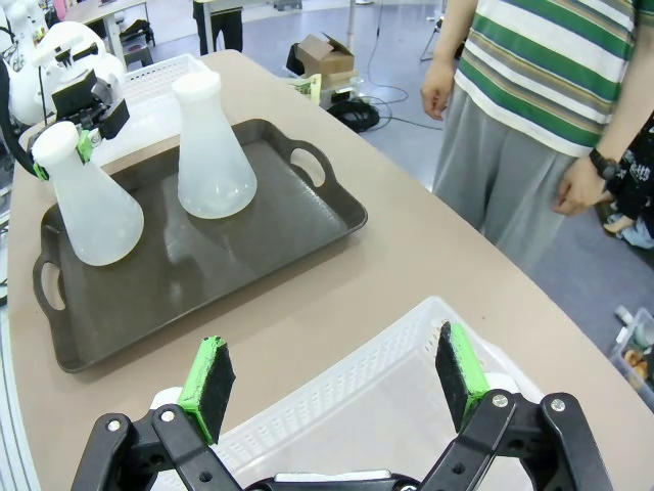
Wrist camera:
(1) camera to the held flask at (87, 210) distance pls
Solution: Roughly 0.343m.
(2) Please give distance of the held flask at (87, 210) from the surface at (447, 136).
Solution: Roughly 0.773m.
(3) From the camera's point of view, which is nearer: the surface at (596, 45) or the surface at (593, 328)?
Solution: The surface at (596, 45).
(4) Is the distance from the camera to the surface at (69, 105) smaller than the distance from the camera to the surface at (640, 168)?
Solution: Yes.
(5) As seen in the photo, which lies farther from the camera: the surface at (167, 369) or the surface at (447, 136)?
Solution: The surface at (447, 136).
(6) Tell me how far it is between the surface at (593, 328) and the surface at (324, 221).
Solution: Roughly 1.484m.
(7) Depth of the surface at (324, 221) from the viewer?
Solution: Roughly 0.456m.
